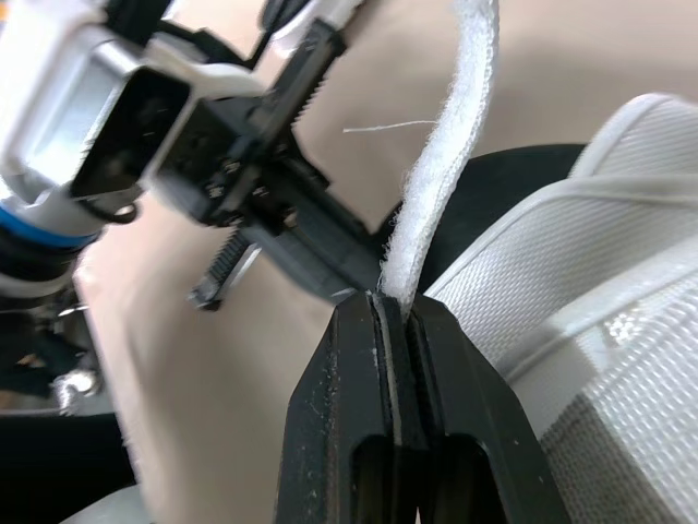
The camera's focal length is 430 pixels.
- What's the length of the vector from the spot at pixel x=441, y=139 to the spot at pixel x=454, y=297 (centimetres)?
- about 4.4 cm
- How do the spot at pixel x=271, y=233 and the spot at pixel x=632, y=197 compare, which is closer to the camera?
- the spot at pixel x=632, y=197
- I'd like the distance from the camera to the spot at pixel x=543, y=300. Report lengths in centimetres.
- about 9.9 cm
